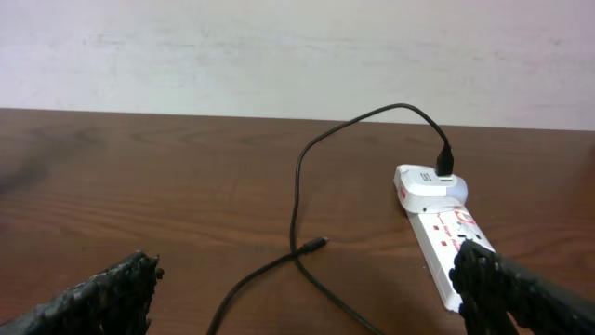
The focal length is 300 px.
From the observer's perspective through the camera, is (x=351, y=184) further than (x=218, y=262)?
Yes

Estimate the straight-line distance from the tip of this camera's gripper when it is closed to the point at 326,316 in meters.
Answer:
0.186

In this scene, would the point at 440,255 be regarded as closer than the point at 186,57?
Yes

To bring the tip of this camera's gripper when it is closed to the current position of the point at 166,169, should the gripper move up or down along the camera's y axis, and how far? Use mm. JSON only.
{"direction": "up", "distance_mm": 29}

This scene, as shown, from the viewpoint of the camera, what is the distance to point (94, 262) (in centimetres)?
30.0

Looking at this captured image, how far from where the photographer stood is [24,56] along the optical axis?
58.1 cm

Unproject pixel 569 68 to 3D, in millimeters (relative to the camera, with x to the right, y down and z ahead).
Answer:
(479, -170, 522)

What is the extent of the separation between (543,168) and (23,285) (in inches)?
26.15

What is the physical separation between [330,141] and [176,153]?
256 millimetres

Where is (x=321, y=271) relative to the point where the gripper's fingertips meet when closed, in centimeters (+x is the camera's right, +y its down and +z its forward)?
(2.6, 6.8, 19.9)

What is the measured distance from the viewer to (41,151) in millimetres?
486

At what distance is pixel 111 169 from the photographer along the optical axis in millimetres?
442

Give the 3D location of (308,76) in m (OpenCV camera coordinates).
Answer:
(0.025, -0.167, 0.564)

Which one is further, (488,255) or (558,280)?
(558,280)

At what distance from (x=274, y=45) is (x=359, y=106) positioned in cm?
19.6

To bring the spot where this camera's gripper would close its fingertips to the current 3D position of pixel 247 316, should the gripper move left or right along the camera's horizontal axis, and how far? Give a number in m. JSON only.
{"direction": "left", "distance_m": 0.039}

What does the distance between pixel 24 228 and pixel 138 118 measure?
0.311 meters

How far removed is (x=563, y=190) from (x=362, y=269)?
331mm

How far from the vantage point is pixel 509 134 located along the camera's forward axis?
1.825 feet

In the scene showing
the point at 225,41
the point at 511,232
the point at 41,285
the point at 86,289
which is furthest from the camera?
the point at 225,41

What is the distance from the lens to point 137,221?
34.9 centimetres

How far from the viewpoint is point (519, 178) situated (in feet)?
1.421

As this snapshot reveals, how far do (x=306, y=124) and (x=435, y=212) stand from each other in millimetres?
318

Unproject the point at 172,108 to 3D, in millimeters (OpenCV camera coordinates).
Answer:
(-249, -117, 612)

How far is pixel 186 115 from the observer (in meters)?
0.614

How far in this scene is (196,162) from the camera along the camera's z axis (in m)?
0.462

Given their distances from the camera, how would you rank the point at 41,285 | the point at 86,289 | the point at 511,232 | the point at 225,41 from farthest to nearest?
the point at 225,41 → the point at 511,232 → the point at 41,285 → the point at 86,289
